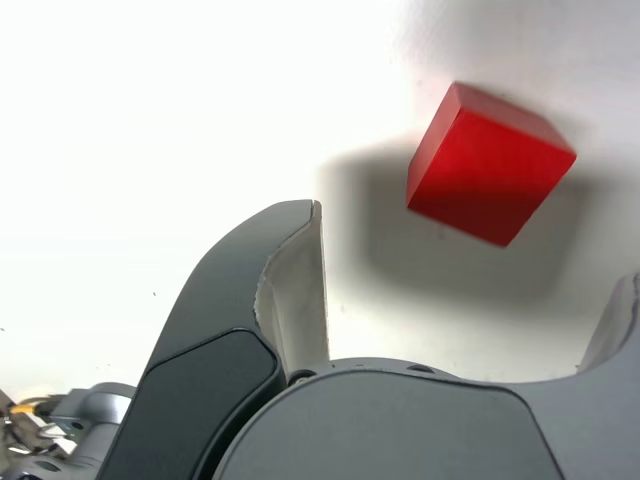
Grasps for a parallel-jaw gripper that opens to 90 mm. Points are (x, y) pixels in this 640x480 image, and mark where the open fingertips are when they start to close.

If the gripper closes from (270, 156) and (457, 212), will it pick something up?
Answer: No

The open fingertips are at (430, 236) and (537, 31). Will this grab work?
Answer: Yes

